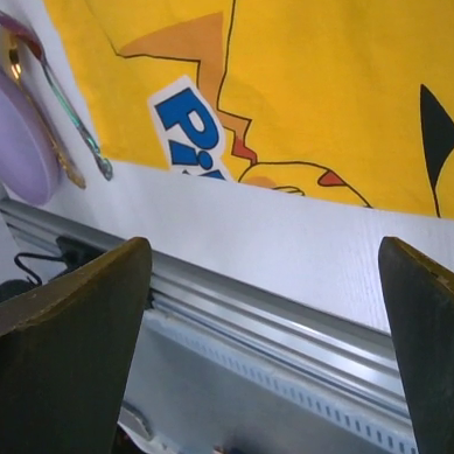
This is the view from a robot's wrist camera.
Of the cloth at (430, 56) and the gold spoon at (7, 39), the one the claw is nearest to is the cloth.
